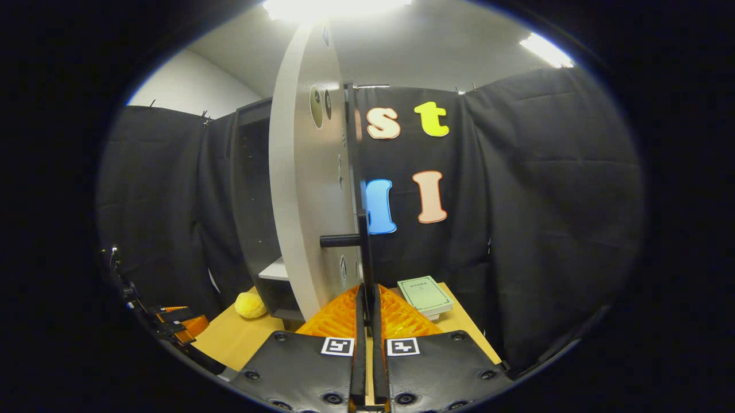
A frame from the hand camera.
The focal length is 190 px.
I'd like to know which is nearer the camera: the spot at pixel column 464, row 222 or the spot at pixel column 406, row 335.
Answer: The spot at pixel column 406, row 335
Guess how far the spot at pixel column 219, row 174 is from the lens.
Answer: 742 mm
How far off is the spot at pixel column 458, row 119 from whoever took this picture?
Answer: 707 mm
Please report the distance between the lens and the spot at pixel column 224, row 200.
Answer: 737 mm
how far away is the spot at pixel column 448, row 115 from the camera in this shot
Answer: 701 mm
